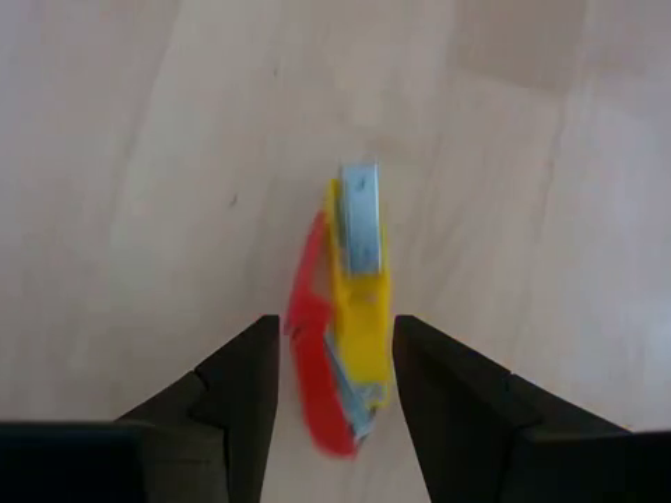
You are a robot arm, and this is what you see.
Query: remaining TCP advance to the red-and-yellow stapler in centimetres? Return JSON.
Result: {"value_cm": 2.8}
Query: Estimate the left/right move needed to align the gripper with the red-and-yellow stapler. In centimetres, please. Return JSON. Positive means right.
Result: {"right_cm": 0.7}
